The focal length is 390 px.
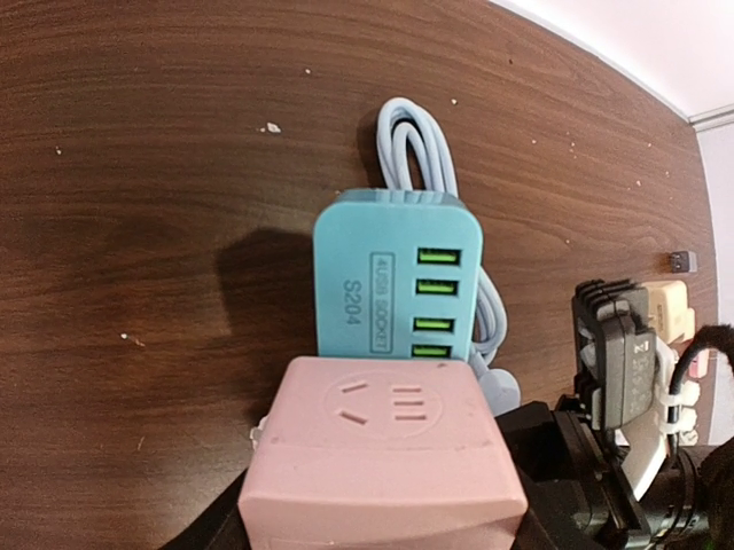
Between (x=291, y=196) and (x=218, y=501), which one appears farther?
(x=291, y=196)

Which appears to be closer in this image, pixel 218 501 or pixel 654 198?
pixel 218 501

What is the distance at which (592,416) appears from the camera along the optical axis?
0.409 ft

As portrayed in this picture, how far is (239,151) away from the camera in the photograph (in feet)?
0.653

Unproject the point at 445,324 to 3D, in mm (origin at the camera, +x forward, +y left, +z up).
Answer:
(120, -22, -12)

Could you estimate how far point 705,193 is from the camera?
511 mm

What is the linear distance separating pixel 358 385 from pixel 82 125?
206 millimetres

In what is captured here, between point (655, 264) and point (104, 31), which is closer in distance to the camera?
point (104, 31)

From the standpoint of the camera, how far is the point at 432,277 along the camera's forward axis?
0.357ft

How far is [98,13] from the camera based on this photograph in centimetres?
15.8

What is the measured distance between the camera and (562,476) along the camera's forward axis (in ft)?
0.475

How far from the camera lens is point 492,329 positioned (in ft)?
0.747

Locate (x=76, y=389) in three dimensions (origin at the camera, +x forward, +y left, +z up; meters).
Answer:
(0.157, 0.159, -0.054)

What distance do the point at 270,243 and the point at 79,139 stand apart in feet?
0.424

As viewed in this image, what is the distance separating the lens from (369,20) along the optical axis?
9.33 inches

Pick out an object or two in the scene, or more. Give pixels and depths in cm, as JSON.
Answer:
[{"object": "cube", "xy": [384, 460], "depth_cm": 7.7}, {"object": "teal block", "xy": [396, 288], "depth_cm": 11.5}]

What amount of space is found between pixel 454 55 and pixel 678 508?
0.336 m

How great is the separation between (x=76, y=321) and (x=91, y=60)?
6.06 inches
